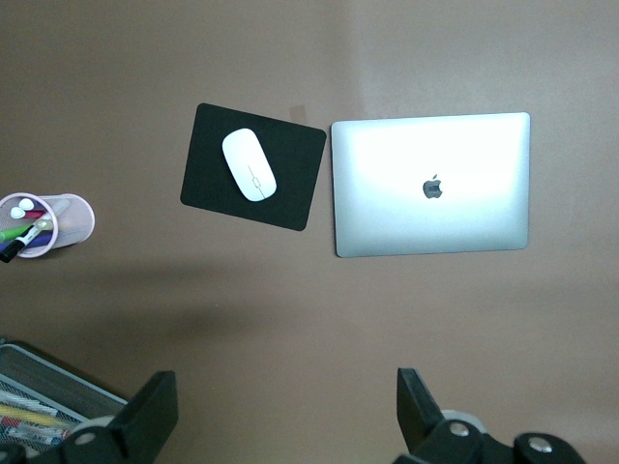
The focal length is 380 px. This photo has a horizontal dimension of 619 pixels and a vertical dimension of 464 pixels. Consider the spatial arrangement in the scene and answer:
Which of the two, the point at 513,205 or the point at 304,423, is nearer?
the point at 513,205

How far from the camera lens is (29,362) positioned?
0.601 m

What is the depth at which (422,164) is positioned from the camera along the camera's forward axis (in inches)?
22.73

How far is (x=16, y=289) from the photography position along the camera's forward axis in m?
0.629

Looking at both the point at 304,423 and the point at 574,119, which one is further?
the point at 304,423

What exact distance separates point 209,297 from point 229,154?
23.7 cm

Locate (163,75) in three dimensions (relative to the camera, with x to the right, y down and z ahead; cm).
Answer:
(-23.1, -24.9, 57.8)

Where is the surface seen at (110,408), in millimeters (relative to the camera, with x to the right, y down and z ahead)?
(-327, 280, 603)

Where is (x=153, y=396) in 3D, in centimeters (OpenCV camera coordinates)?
(-5.5, 5.6, 12.9)

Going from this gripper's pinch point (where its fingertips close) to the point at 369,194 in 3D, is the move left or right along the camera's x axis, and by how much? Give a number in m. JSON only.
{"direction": "right", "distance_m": 0.100}

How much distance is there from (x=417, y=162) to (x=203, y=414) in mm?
554

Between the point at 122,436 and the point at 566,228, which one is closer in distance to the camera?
the point at 122,436

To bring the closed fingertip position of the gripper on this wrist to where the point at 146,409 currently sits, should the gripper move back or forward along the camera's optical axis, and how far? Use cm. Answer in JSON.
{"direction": "back", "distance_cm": 4.0}

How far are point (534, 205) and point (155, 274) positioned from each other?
622 mm

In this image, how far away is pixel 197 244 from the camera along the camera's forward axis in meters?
0.611

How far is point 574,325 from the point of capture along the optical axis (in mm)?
611

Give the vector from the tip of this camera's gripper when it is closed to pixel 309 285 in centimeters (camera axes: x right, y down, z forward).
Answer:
(0.6, 1.9, 45.0)

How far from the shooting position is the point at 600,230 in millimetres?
590

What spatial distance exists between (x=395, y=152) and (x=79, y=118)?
50.0 cm

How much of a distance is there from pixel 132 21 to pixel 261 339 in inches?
21.29

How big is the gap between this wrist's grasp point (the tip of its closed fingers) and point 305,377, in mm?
503

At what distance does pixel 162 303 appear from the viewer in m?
0.625

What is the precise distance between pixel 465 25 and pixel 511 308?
449mm

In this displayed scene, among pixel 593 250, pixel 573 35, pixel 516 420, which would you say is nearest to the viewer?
pixel 573 35

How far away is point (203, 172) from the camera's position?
595 mm

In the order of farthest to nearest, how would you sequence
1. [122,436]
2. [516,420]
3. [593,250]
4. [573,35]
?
[516,420] > [593,250] > [573,35] > [122,436]

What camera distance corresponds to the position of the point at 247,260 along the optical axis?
24.10 inches
